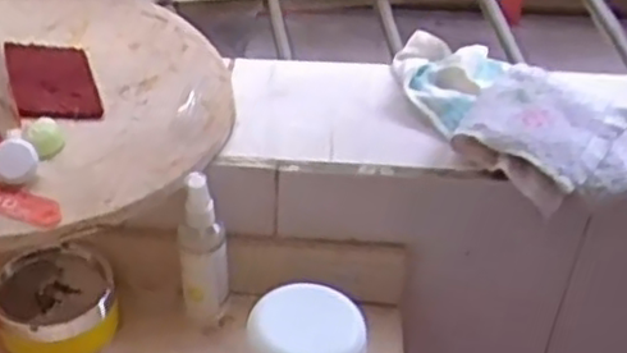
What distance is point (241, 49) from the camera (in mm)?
1041

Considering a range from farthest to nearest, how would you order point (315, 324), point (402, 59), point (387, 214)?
point (402, 59) → point (387, 214) → point (315, 324)

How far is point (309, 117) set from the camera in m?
0.735

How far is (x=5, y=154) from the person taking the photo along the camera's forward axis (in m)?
0.621

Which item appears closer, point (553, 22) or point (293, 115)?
point (293, 115)

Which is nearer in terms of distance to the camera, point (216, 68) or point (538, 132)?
point (538, 132)

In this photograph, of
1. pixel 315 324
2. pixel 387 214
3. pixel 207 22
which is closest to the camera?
pixel 315 324

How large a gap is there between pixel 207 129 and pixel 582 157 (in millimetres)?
293

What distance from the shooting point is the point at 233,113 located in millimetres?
716

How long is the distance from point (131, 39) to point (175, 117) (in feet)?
0.514

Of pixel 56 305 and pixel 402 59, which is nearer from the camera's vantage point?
pixel 56 305

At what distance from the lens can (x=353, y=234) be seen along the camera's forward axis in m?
0.712

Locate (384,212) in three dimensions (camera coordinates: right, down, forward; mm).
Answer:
(57, 30, 700)

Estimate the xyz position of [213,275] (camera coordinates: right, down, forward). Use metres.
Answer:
(-0.082, 0.081, 0.689)

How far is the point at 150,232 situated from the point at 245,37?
0.368 metres

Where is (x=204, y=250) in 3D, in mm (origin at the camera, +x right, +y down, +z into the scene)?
(-87, 59, 673)

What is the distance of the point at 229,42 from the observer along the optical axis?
1024 mm

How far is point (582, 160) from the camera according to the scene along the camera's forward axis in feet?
2.206

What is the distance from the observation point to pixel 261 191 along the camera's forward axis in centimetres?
68.9

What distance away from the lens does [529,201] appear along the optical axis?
2.246 ft

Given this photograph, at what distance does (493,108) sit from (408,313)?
0.199m

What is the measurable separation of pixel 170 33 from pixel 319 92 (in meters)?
0.171

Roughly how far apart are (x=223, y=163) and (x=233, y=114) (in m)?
0.057
